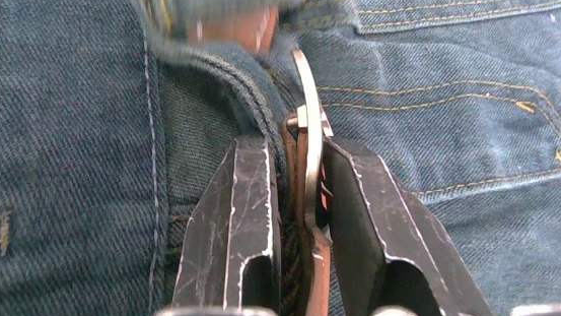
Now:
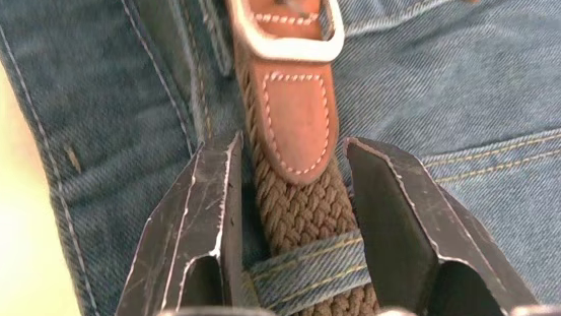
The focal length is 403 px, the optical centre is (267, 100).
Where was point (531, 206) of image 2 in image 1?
out of view
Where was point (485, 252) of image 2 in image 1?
on the gripper
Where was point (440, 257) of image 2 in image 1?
on the gripper
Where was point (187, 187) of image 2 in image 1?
on the gripper
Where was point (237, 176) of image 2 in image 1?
on the gripper
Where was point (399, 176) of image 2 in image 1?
on the gripper
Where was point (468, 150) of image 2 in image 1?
out of view
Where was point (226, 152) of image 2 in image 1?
on the gripper
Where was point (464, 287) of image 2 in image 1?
on the gripper
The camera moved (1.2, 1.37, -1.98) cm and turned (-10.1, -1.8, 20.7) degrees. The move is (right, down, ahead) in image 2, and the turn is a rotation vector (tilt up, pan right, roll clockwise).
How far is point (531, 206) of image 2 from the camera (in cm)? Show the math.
Match in image 1: out of view, so can't triangulate
Depth ≈ 14.9 cm
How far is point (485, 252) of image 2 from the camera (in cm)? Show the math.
Match in image 1: it moves with the camera, so can't triangulate
Depth ≈ 6.0 cm
